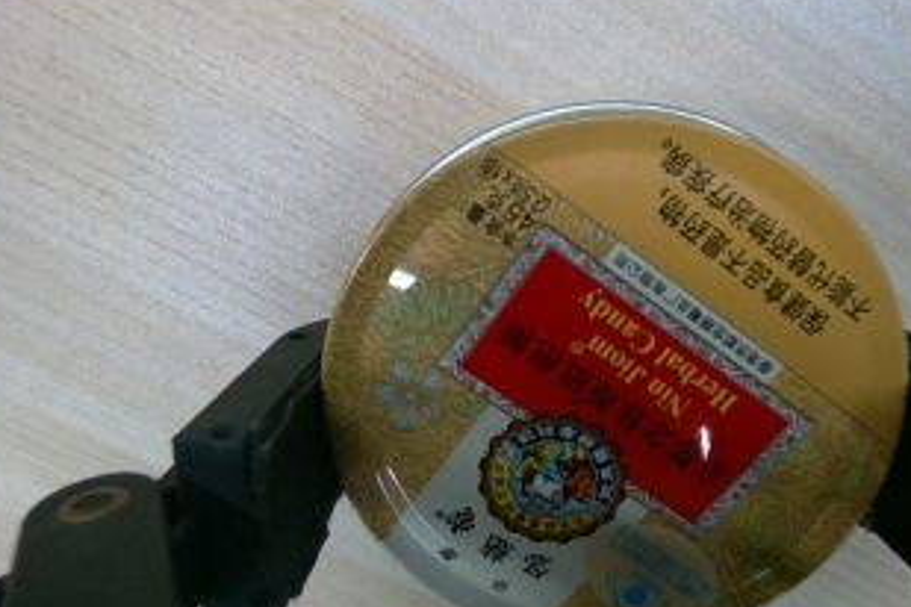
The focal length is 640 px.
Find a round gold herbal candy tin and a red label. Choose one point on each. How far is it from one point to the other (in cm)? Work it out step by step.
Round gold herbal candy tin: pixel (617, 343), depth ~ 6.5 cm
Red label: pixel (573, 355), depth ~ 6.5 cm
Difference across the image ~ 0.5 cm
Depth difference = 6.5 - 6.5 = 0.0 cm
Total distance = sqrt(difference across the image**2 + depth difference**2) = sqrt(0.5**2 + 0.0**2) = 0.5 cm
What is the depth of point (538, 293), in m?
0.064
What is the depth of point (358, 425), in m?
0.070
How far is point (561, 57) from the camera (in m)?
0.087
